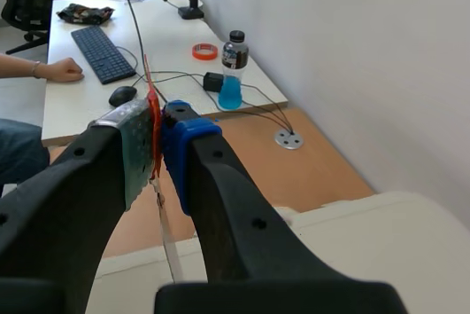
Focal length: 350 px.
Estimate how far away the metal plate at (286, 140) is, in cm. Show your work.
Actual span: about 7.1 cm
Edge pixels: (274, 136), (302, 143)
Apparent span = sqrt((302 - 274)^2 + (143 - 136)^2) = 29 px
Depth = focal length * actual span / apparent span = 350 * 7.1 / 29 = 85.7 cm
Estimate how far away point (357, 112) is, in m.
0.79
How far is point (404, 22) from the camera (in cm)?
64.0
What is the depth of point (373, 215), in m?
0.46
